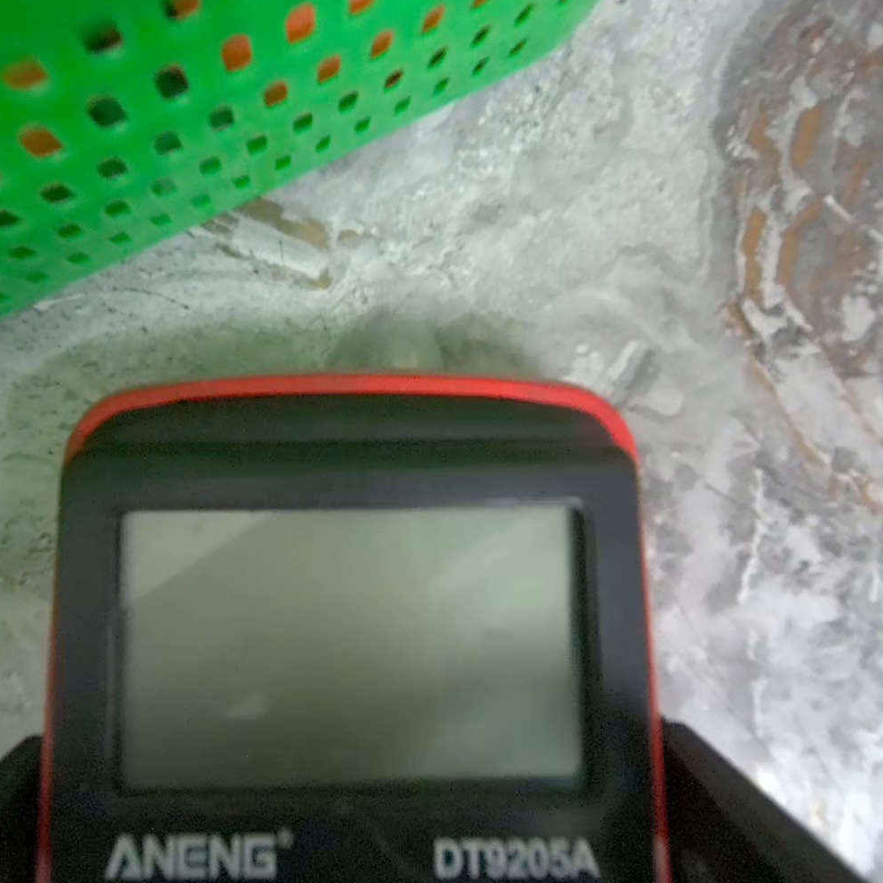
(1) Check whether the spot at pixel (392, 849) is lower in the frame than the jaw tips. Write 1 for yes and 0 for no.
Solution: 1.
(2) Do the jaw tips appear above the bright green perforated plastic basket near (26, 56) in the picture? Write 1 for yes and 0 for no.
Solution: 0.
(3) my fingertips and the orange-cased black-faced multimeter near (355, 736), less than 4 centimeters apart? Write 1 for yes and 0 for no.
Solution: 1
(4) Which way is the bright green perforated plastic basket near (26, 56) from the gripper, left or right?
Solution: Left, that's it.
